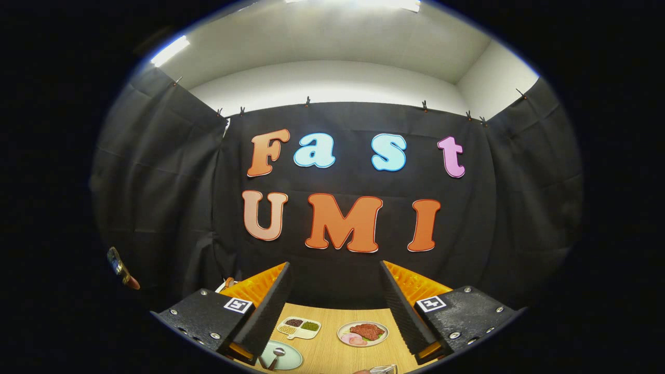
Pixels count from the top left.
- Pixel (457, 209) vs pixel (216, 167): is the first one farther from the camera?
- No
- Is pixel (439, 135) less than 60 in out from the lens?
- Yes
- How far from pixel (304, 72) is pixel (439, 135)? In inches, please. A rough figure will do. Reply in plain English.
- roughly 48 in
- Looking at this photo, what's the depth of pixel (319, 121)? In inches, please. A rough figure will do. Reply in plain English.
- That's 36 in.
- What's the as-the-crow-flies distance from pixel (216, 167) to pixel (319, 121)? In inches, please. A rough figure will do. Reply in plain English.
- I get 31 in.
- Check if pixel (193, 190) is closer to camera than pixel (304, 72).
- Yes
